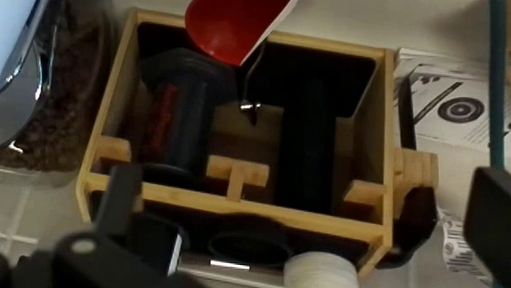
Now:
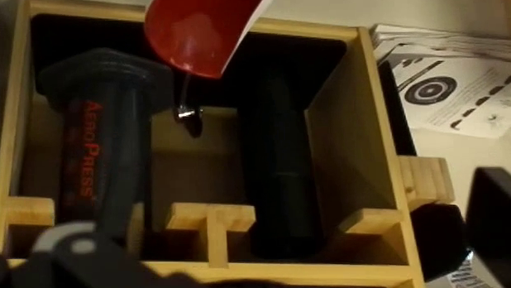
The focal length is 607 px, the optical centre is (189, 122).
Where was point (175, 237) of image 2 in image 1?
[215, 184]
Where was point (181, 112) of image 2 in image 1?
[243, 104]
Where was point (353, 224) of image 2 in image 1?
[347, 192]
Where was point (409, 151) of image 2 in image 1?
[410, 146]
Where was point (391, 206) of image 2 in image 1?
[379, 181]
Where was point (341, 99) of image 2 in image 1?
[370, 106]
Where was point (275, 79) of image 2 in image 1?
[315, 84]
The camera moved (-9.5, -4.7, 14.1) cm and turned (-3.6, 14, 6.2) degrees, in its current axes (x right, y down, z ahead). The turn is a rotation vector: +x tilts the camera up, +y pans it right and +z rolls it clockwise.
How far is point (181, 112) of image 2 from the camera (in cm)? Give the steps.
Match in image 1: (243, 104)
Lens distortion: small
Corrected for the turn = (243, 104) rotated by (3.6, -14, -6.2) degrees = (90, 68)
Shift in x = 90 - 181 = -91 px
Pixels from centre = 90 - 189 = -99 px
Depth = (focal length * move right - pixels from centre * move ahead) / shift = (607 * (-9.5) - (-99) * 14.1) / (-91) = (-5766.5 - (-1395.9)) / (-91) = -4370.6 / (-91) = 48.0 cm
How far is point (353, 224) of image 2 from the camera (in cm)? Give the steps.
Match in image 1: (347, 192)
Lens distortion: small
Corrected for the turn = (347, 192) rotated by (3.6, -14, -6.2) degrees = (199, 143)
Shift in x = 199 - 353 = -154 px
Pixels from centre = 199 - 189 = 10 px
Depth = (focal length * move right - pixels from centre * move ahead) / shift = (607 * (-9.5) - 10 * 14.1) / (-154) = (-5766.5 - 141) / (-154) = -5907.5 / (-154) = 38.4 cm
